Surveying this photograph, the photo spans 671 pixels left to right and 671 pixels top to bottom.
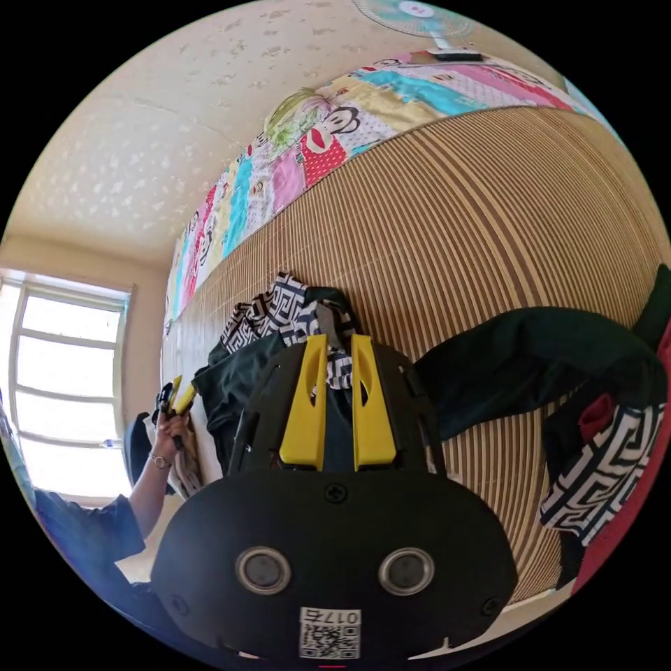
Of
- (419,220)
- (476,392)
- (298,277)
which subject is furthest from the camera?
(298,277)

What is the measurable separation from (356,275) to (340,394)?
15.0cm

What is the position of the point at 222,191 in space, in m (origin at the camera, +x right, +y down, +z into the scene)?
(-0.533, -0.720, 0.665)

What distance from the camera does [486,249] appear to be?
15.5 cm

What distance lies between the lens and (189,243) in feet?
2.793

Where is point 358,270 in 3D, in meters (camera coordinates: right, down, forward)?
(0.030, -0.095, 0.241)

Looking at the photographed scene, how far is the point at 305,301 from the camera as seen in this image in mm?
273

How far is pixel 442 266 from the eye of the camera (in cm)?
18.3

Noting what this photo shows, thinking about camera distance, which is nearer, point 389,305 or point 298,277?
point 389,305

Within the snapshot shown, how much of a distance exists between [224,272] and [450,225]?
534 mm

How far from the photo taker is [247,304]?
0.383 meters

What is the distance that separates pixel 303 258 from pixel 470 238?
243 millimetres

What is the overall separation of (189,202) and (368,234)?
1382mm

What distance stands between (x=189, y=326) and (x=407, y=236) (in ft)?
2.452

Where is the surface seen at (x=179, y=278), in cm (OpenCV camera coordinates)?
(-87.7, -36.6, 85.7)

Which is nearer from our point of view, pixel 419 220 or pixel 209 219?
pixel 419 220

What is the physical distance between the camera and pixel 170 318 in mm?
862

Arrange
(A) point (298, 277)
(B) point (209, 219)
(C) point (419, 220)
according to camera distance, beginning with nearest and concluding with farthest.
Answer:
(C) point (419, 220)
(A) point (298, 277)
(B) point (209, 219)

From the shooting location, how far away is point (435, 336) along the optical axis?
0.601ft

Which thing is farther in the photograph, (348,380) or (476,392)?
(348,380)

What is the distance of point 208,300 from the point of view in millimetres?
514

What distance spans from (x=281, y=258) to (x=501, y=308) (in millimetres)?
347

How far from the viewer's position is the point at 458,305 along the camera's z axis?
172 millimetres
